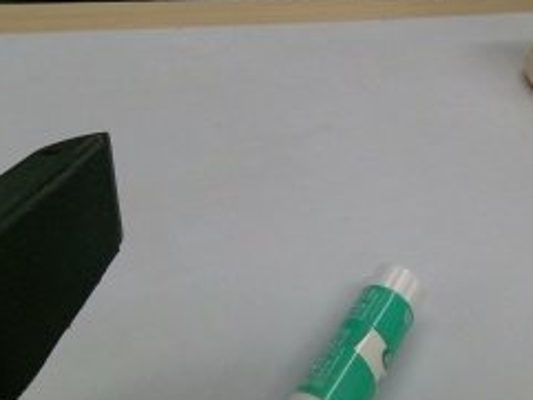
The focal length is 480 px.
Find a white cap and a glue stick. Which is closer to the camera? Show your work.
White cap: pixel (392, 277), depth ≈ 21.0 cm
Glue stick: pixel (337, 387), depth ≈ 16.9 cm
Depths: 16.9 < 21.0
Answer: glue stick
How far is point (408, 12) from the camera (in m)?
0.550
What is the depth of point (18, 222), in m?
0.062
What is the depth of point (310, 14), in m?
0.506
